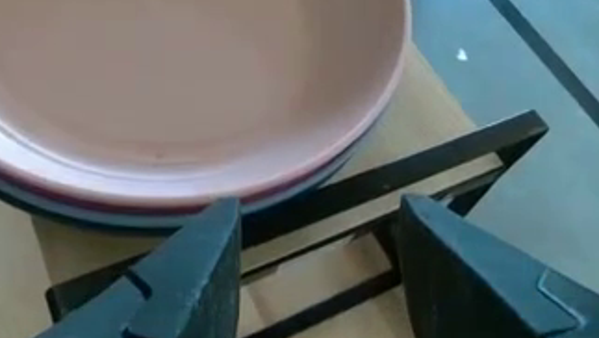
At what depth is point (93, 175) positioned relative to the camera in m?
0.191

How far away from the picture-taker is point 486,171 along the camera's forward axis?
0.882ft

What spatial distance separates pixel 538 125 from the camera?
0.827 ft

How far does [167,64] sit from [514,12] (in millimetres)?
1988

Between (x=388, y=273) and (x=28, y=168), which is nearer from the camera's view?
(x=28, y=168)

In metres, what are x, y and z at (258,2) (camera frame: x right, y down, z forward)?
(-0.018, -0.074, 0.263)

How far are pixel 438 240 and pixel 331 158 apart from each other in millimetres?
123

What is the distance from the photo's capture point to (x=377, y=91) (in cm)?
22.6

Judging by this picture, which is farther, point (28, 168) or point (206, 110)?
point (206, 110)

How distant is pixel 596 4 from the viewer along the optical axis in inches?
83.83

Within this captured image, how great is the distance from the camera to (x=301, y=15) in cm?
26.2

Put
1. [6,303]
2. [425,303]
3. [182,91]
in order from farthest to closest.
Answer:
[6,303], [182,91], [425,303]

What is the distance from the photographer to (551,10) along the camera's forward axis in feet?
6.751

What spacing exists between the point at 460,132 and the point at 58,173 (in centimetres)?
16.7

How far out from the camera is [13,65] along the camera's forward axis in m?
0.213

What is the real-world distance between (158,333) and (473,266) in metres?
0.040

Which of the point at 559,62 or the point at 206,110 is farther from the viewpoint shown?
the point at 559,62

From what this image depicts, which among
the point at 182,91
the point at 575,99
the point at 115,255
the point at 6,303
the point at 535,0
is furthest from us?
the point at 535,0

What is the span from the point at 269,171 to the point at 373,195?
40 mm

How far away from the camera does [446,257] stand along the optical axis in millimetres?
85

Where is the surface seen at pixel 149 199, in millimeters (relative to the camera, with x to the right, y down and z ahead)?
(-47, 9, 185)

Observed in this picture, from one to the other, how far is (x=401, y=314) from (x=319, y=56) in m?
0.207

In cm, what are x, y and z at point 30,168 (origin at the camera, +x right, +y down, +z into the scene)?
(-8.2, 0.0, 17.8)
